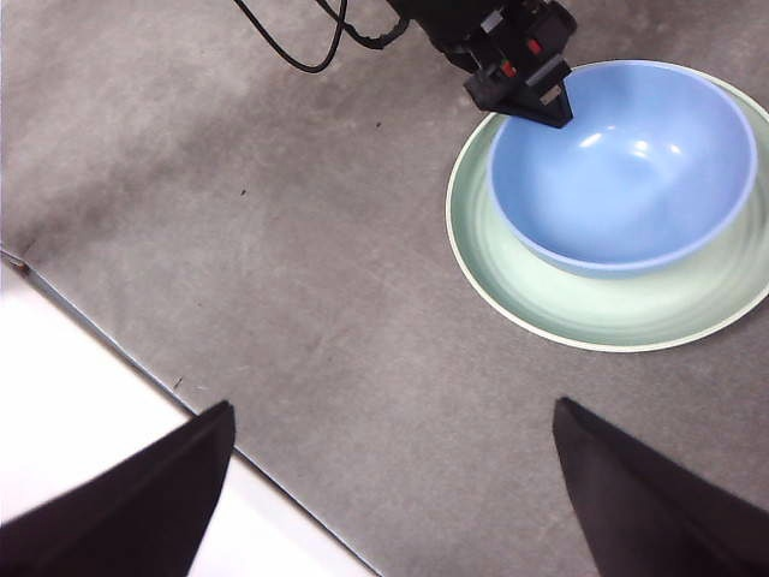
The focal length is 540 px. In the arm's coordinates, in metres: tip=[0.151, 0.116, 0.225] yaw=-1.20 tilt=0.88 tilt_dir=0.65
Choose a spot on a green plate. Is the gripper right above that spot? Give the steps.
Green plate: pixel (677, 305)
Going straight down, the gripper lands at: (510, 504)
Gap right in the image ≈ 0.104 m
Gap up in the image ≈ 0.104 m
Image right, in the arm's axes = (cos(yaw), sin(yaw)) = (cos(-1.20), sin(-1.20)) = (0.362, -0.932)
Image up, in the arm's axes = (-sin(yaw), cos(yaw)) = (0.932, 0.362)
Move = gap right × image right + gap up × image up = 0.104 × (0.362, -0.932) + 0.104 × (0.932, 0.362) = (0.135, -0.059) m
Target = tip + move = (0.151, 0.116) + (0.135, -0.059) = (0.286, 0.057) m
Distance to move = √(0.135² + (-0.059)²) = 0.147 m
Lined up (within 0.02 m)? 0.147 ≥ 0.02, so no
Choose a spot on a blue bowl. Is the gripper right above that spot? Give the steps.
Blue bowl: pixel (618, 192)
Going straight down, the gripper lands at: (510, 504)
Gap right in the image ≈ 0.085 m
Gap up in the image ≈ 0.185 m
Image right, in the arm's axes = (cos(yaw), sin(yaw)) = (cos(-1.20), sin(-1.20)) = (0.362, -0.932)
Image up, in the arm's axes = (-sin(yaw), cos(yaw)) = (0.932, 0.362)
Move = gap right × image right + gap up × image up = 0.085 × (0.362, -0.932) + 0.185 × (0.932, 0.362) = (0.203, -0.012) m
Target = tip + move = (0.151, 0.116) + (0.203, -0.012) = (0.354, 0.104) m
Distance to move = √(0.203² + (-0.012)²) = 0.203 m
Lined up (within 0.02 m)? 0.203 ≥ 0.02, so no
